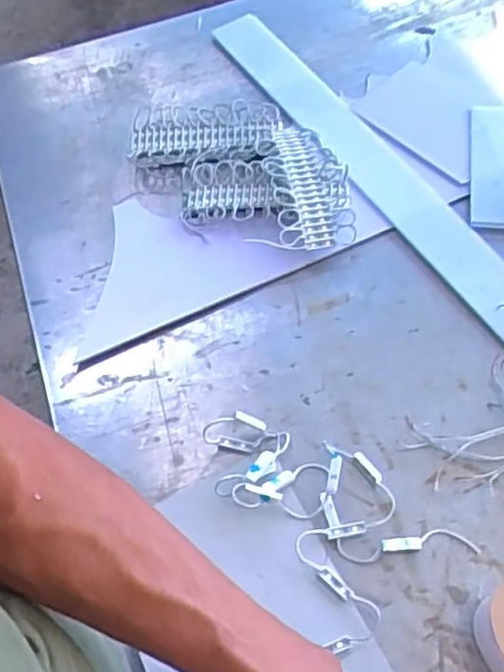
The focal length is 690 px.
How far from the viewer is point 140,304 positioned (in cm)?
57.6

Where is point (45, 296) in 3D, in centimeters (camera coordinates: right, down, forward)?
(-17.5, -3.3, 58.6)

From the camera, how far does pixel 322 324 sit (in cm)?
56.1

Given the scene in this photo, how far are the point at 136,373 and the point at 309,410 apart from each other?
5.49 inches

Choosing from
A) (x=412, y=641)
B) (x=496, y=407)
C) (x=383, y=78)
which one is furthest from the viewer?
(x=383, y=78)

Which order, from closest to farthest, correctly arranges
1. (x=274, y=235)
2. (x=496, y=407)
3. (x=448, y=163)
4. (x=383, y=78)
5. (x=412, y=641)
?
(x=412, y=641) → (x=496, y=407) → (x=274, y=235) → (x=448, y=163) → (x=383, y=78)

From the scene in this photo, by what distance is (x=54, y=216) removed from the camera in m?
0.637

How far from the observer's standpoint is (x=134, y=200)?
62.6cm

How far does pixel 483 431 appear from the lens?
501mm

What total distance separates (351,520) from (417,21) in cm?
55.1

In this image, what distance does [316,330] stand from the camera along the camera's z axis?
0.558 m

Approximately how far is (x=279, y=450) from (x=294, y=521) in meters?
0.053

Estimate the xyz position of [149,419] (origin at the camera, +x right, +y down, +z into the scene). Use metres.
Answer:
(-0.078, 0.064, 0.523)

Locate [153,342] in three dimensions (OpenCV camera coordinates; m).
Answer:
(-0.079, 0.005, 0.557)

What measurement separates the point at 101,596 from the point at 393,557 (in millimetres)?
224

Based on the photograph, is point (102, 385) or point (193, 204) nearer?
point (102, 385)

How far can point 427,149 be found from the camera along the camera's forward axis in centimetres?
64.5

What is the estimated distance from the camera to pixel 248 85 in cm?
69.4

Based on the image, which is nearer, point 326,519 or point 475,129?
point 326,519

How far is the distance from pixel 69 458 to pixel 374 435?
0.833ft

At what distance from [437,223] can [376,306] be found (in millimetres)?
98

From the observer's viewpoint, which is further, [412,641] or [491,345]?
[491,345]

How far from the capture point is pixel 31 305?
1.903 feet
